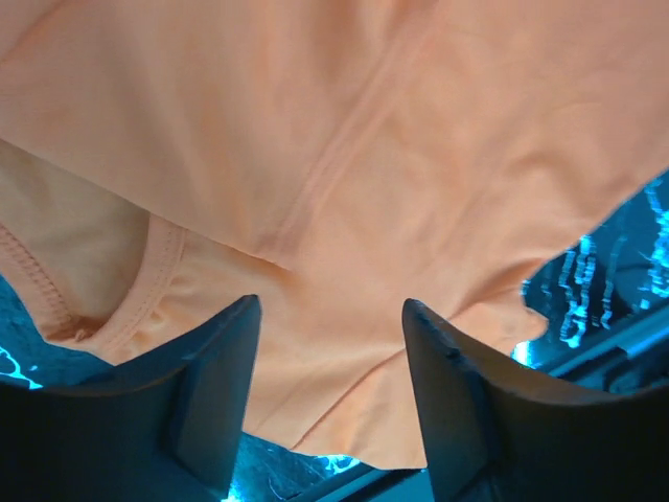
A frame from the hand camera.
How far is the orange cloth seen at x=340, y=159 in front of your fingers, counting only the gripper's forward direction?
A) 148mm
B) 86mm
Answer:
B
